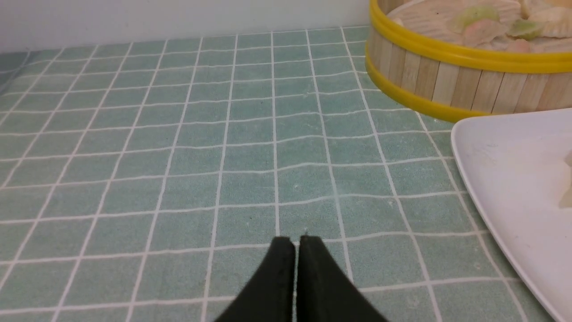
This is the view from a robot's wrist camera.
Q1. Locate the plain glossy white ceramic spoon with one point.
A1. Not in the image.

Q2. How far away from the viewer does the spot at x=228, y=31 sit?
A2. 56.3cm.

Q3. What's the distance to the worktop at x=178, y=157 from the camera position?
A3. 36.9cm.

